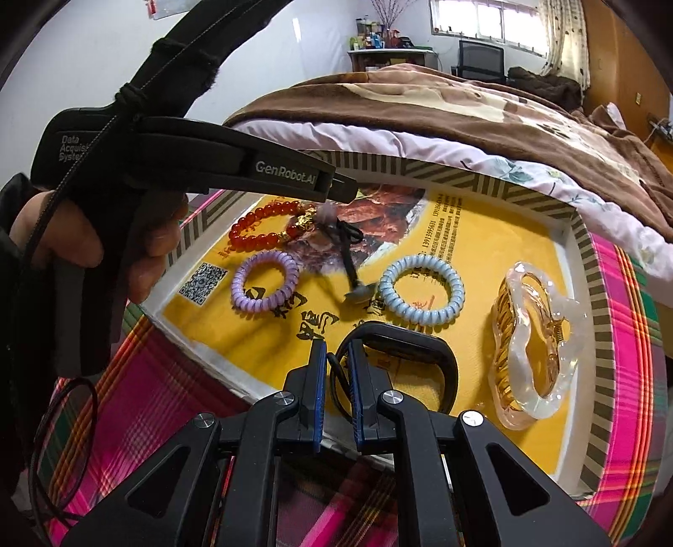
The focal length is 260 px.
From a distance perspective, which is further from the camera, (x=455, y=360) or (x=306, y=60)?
(x=306, y=60)

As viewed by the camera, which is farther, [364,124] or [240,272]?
[364,124]

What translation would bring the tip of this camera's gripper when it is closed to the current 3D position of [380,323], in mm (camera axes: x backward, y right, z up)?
(-3, 23, 15)

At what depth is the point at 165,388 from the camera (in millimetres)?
142

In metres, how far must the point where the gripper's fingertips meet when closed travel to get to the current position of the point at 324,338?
0.02

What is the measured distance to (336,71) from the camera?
169.4cm

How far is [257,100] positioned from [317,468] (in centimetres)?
86.6

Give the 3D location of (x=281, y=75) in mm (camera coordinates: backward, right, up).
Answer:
(-1308, -358, 1399)

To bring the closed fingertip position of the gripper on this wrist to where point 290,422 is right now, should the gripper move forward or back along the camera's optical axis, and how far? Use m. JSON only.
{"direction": "back", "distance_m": 0.059}

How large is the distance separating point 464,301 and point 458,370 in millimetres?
52

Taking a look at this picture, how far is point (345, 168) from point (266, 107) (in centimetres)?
53.8

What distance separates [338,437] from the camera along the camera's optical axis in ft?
0.37

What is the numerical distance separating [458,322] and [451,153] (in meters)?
0.40

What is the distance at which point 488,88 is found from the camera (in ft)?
3.13

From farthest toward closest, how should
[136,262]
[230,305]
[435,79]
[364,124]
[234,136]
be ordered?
1. [435,79]
2. [364,124]
3. [230,305]
4. [136,262]
5. [234,136]

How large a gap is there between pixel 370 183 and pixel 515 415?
9.42 inches

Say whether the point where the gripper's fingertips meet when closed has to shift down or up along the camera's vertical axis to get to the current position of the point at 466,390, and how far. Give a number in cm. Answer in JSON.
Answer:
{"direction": "down", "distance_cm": 2.1}

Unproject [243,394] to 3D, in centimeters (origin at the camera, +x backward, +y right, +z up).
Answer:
(-10.4, -4.1, -5.0)

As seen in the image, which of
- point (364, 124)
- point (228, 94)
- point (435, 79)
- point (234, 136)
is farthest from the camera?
point (228, 94)

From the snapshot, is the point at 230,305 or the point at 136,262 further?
the point at 230,305

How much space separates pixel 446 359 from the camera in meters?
0.12

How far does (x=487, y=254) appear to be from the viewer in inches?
6.78

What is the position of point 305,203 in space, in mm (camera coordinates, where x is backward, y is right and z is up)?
(-240, -28, 76)

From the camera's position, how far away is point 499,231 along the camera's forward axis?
187mm

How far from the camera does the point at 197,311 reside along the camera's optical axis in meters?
0.18

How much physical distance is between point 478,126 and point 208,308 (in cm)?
68.1

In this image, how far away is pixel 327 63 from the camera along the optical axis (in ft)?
5.17
